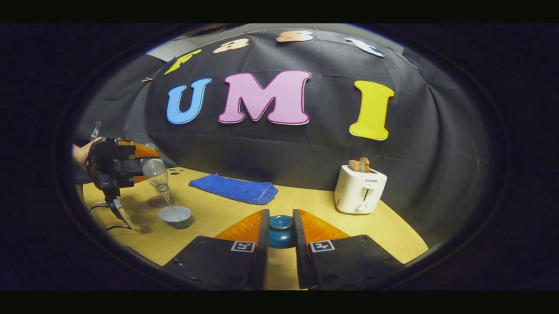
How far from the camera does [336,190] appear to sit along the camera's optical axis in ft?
1.457

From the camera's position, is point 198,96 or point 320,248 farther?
point 198,96

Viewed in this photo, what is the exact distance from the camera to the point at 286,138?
0.485 meters

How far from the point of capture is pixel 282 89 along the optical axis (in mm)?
410

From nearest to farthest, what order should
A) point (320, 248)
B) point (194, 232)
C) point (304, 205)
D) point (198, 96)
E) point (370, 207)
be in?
point (320, 248)
point (194, 232)
point (370, 207)
point (304, 205)
point (198, 96)

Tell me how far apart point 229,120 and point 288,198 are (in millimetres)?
420

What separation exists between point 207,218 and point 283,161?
1.195ft

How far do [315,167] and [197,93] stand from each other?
2.309 feet

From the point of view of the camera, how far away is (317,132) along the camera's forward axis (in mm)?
454

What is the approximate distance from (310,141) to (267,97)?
251mm

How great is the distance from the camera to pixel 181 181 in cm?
46.4

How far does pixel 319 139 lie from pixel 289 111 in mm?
162

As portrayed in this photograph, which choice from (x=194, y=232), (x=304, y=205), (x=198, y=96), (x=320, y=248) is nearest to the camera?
(x=320, y=248)

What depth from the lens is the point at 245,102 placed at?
449mm

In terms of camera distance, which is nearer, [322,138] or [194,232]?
[194,232]

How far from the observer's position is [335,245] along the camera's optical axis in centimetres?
6.2

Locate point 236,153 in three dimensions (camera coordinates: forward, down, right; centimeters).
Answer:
(54.6, -6.7, -18.8)

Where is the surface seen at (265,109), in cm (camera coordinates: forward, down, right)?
(45.2, -24.7, -5.5)

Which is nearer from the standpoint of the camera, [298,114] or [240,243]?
[240,243]

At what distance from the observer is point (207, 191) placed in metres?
0.420

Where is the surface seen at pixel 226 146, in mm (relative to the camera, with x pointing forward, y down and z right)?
(540, -105, -232)

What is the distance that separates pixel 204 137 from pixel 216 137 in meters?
0.076

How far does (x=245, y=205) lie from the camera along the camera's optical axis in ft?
1.215
